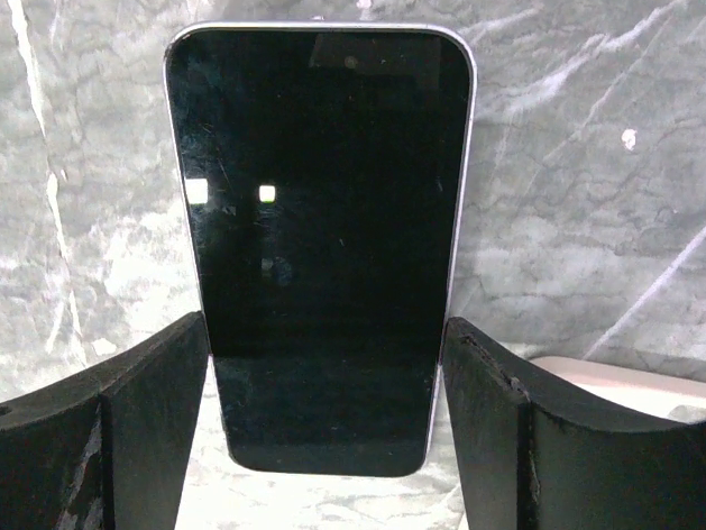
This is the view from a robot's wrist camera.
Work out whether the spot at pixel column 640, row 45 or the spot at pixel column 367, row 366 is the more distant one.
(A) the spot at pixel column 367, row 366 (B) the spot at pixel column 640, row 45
(A) the spot at pixel column 367, row 366
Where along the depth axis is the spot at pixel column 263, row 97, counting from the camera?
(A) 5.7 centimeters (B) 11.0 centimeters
(B) 11.0 centimeters
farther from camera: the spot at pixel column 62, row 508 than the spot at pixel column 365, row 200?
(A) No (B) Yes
(A) No
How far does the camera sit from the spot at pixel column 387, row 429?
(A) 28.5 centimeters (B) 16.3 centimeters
(B) 16.3 centimeters
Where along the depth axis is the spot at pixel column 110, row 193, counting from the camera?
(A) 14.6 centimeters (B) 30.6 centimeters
(A) 14.6 centimeters
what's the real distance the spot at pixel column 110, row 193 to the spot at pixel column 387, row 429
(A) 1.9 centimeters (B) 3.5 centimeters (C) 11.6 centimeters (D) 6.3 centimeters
(C) 11.6 centimeters
